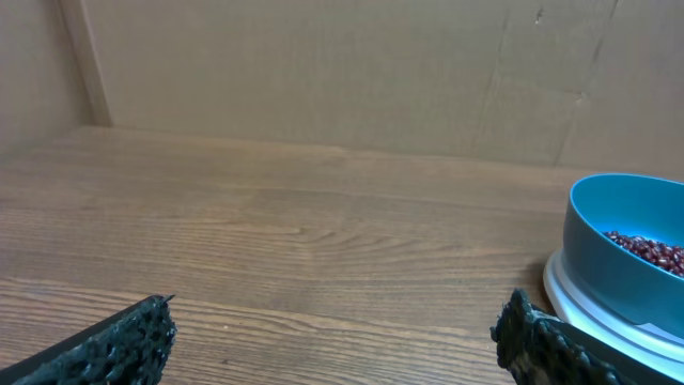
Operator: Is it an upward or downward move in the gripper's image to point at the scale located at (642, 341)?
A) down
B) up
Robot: A)
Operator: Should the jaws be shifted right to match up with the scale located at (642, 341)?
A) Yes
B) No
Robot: A)
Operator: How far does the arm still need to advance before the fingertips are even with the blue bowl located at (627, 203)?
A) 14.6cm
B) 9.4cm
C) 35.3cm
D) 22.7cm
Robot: D)
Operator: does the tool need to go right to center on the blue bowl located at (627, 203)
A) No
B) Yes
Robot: B)
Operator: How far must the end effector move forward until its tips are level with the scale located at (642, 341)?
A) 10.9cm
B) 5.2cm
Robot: A)
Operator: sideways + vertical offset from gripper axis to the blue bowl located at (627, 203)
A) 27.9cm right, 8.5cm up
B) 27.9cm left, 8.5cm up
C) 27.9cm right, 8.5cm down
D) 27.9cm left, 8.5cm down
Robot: C)
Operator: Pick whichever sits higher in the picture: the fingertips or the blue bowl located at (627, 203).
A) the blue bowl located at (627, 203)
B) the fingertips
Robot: A)
